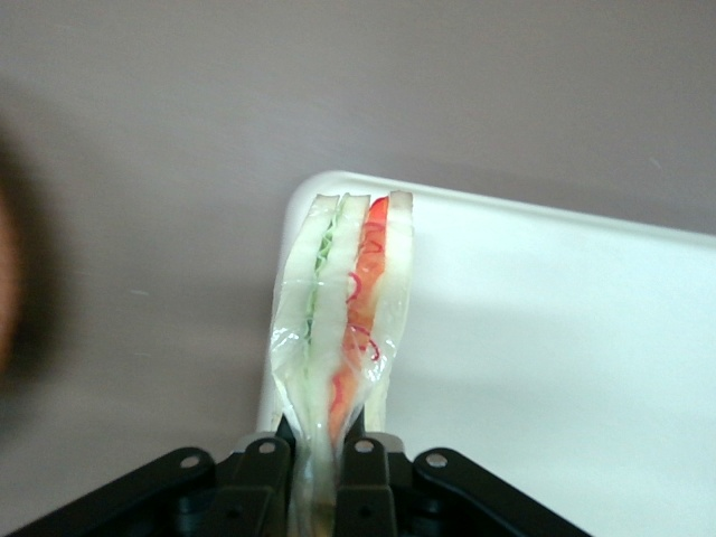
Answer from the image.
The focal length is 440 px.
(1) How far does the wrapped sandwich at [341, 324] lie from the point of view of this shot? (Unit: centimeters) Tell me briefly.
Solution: About 14.3 centimetres.
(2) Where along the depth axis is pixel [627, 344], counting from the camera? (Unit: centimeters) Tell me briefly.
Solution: About 31.5 centimetres from the camera.
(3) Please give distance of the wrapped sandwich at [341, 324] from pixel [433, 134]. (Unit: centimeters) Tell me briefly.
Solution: roughly 19.6 centimetres
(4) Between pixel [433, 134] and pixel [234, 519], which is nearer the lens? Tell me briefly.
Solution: Pixel [234, 519].
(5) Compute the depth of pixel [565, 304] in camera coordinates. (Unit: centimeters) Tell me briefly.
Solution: Approximately 31.0 centimetres.
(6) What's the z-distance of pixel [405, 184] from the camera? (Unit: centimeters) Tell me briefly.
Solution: Its depth is about 29.3 centimetres.
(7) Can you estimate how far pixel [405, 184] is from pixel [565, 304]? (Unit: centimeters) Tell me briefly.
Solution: Somewhere around 14.4 centimetres.
